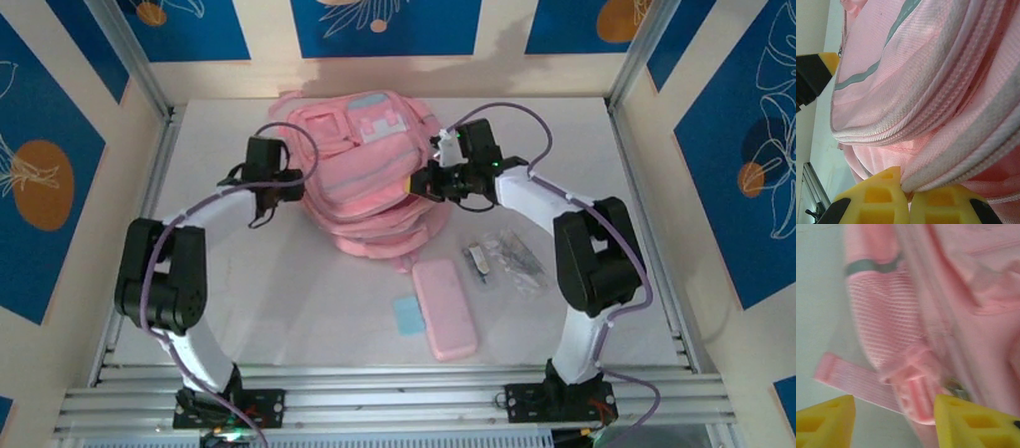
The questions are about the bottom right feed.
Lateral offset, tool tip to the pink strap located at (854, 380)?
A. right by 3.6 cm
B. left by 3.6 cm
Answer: B. left by 3.6 cm
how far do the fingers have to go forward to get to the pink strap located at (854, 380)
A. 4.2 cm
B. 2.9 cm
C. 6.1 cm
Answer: C. 6.1 cm
